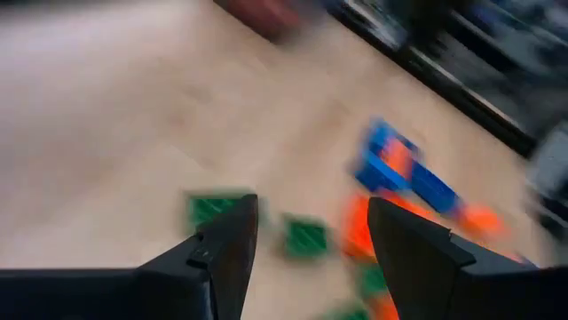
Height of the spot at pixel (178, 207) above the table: 0 cm
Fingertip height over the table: 15 cm
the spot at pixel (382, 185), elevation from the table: 2 cm
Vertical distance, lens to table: 24 cm
